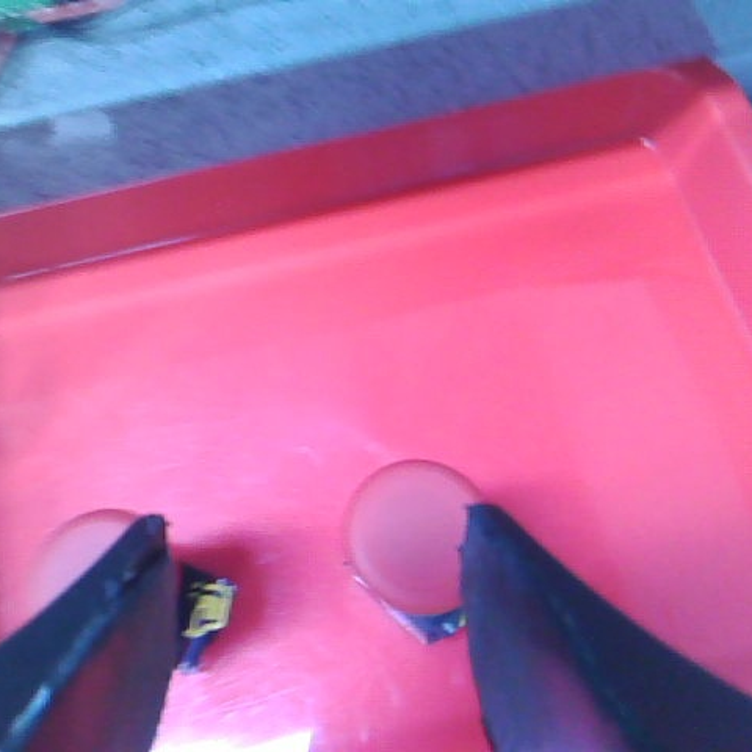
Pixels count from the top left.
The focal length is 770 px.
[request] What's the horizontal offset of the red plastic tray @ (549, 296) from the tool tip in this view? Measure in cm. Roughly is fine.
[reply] 9 cm to the right
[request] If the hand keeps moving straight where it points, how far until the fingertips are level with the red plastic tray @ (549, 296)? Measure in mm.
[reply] 190 mm
